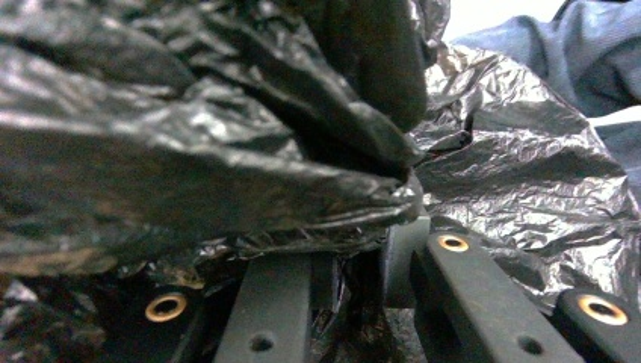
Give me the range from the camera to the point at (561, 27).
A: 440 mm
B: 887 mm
A

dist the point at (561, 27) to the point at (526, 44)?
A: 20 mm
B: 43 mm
B

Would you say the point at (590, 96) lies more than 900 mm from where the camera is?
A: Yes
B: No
B

